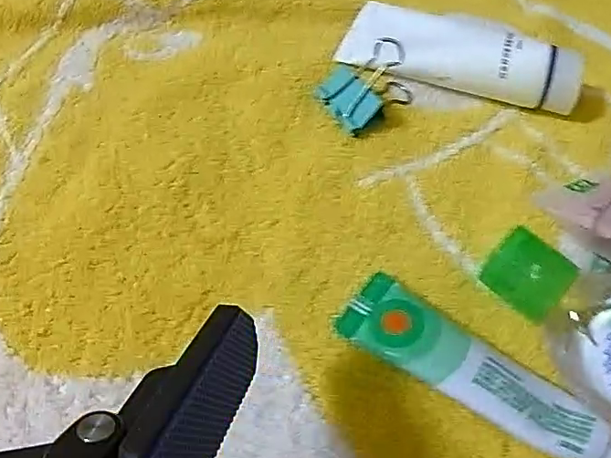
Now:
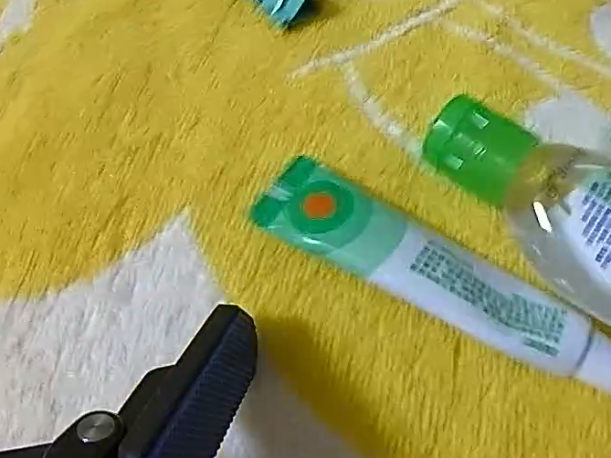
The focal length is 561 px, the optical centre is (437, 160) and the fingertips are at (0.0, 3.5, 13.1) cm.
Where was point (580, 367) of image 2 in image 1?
out of view
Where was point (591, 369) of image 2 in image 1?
out of view
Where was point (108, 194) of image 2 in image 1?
[190, 285]
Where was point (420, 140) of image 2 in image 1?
[477, 261]
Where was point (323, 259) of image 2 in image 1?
[399, 369]
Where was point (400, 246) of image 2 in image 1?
[464, 362]
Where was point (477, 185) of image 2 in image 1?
[525, 306]
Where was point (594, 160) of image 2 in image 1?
out of view
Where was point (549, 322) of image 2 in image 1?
[580, 426]
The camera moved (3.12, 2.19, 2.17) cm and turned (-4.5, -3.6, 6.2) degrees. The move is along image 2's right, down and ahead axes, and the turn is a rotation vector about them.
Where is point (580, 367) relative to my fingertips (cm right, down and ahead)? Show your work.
In image 1: out of view, so can't triangulate
Depth by eye: about 11.9 cm
Right of the camera: about 3.3 cm
Down from the camera: about 4.7 cm
Offset = (right, down, depth) - fingertips = (3.3, 4.7, 11.9) - (0.0, 3.5, 13.1) = (3.3, 1.2, -1.2) cm
Between the fingers? maybe
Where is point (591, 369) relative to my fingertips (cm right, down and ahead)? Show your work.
In image 1: out of view, so can't triangulate
Depth by eye: about 11.9 cm
Right of the camera: about 3.5 cm
Down from the camera: about 4.8 cm
Offset = (right, down, depth) - fingertips = (3.5, 4.8, 11.9) - (0.0, 3.5, 13.1) = (3.5, 1.3, -1.2) cm
Between the fingers? maybe
